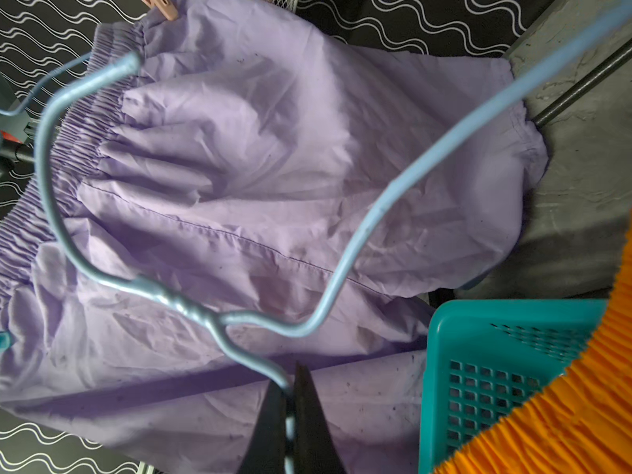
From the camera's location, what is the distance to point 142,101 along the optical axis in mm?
218

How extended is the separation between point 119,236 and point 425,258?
0.290 meters

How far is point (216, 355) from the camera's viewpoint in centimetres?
22.9

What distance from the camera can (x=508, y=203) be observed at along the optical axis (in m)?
0.311

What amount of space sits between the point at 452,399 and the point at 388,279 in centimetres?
11.9

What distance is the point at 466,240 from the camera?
1.014 ft

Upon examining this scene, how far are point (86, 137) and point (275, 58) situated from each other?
0.605 feet

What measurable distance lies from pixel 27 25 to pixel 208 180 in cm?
62.6

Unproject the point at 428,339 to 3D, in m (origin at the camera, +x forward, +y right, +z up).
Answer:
(0.276, 0.110, -0.095)

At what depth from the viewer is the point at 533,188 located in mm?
321

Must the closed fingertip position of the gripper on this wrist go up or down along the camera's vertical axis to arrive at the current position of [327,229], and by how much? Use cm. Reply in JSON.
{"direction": "up", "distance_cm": 5.5}

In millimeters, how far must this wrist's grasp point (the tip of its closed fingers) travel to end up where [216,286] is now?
144

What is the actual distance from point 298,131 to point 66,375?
0.269 m

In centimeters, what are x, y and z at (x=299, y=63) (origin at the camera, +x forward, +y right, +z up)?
(25.1, -1.7, 15.5)

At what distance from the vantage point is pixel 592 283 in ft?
0.827

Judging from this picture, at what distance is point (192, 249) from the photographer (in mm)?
221

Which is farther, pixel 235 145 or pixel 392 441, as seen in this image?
pixel 392 441

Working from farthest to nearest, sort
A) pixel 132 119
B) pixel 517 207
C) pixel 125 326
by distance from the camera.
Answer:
pixel 517 207
pixel 132 119
pixel 125 326

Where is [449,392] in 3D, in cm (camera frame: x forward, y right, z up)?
(27.0, 12.7, -14.0)

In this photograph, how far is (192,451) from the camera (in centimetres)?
21.9

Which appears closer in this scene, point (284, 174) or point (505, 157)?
point (284, 174)

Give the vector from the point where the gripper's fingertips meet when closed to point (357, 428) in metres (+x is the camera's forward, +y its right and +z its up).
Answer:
(0.170, 0.047, -0.125)

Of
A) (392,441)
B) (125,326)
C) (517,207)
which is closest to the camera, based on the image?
(125,326)

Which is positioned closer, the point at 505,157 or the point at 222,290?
the point at 222,290

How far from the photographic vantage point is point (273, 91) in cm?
24.5

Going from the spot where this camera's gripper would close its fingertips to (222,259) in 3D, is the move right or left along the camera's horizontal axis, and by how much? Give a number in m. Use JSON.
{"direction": "left", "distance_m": 0.074}

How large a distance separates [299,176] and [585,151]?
28.3 centimetres
